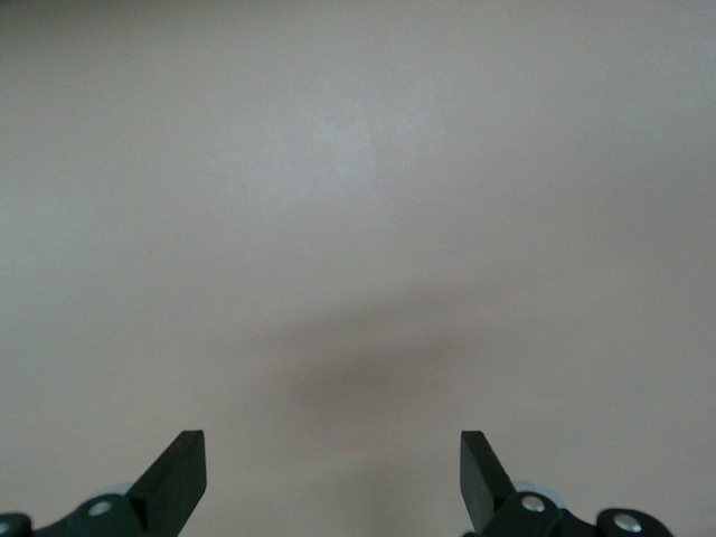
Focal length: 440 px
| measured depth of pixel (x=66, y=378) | 59 cm |
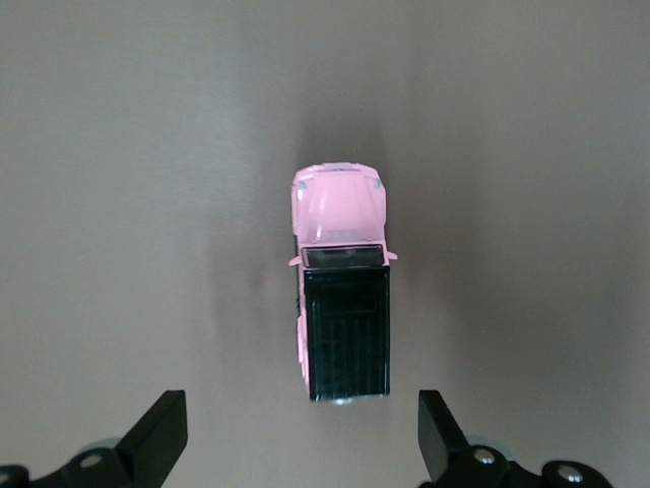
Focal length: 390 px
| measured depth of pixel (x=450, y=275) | 25 cm |
